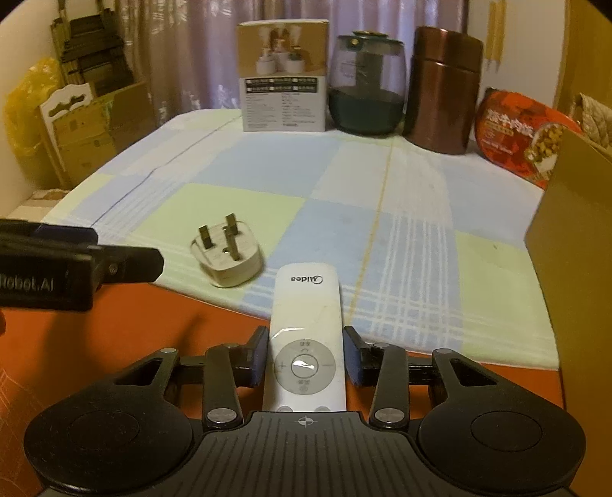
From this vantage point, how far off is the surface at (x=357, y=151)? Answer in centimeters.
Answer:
36.3 cm
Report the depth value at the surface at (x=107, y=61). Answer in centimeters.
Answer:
107.7 cm
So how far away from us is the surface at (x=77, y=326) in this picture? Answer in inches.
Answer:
6.6 in
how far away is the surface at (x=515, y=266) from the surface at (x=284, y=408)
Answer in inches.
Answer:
9.0 in
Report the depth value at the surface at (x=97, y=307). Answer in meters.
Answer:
0.182 m
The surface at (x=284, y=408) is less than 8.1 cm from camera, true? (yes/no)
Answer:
no
